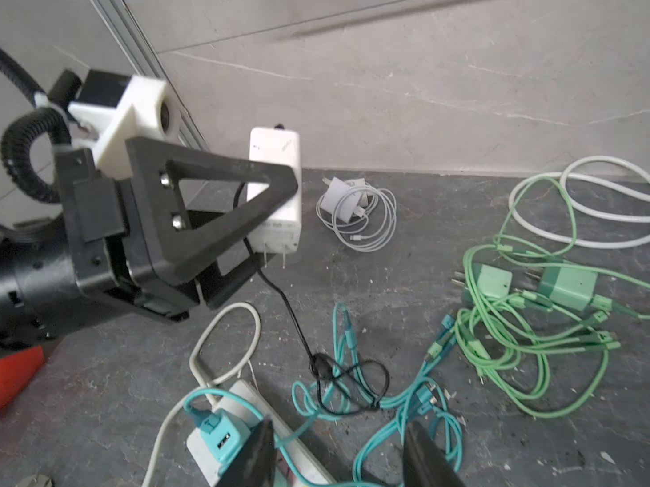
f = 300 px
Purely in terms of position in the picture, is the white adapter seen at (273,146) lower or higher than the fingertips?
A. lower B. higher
B. higher

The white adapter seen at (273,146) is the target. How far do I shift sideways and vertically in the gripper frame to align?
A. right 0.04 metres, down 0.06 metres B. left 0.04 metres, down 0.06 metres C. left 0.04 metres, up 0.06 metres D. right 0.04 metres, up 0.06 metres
C. left 0.04 metres, up 0.06 metres

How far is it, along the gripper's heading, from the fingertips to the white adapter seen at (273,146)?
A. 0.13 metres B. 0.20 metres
A. 0.13 metres

